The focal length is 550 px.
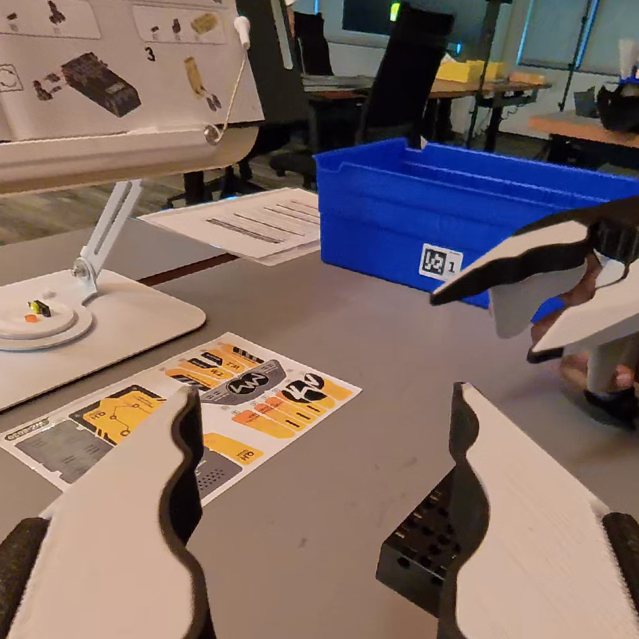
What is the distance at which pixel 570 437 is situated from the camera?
1.149ft

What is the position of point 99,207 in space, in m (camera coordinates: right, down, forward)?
(-1.206, -0.557, 3.256)

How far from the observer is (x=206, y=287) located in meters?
0.535

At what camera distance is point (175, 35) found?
389 millimetres

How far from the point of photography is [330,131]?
259.8 cm

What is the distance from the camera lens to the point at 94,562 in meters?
0.076

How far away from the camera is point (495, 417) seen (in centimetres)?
11.5

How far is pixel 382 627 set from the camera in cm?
20.9

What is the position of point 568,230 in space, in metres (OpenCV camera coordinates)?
(0.139, -0.045, 0.322)

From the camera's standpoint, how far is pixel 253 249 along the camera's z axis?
2.101 ft

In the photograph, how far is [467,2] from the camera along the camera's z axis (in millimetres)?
5621
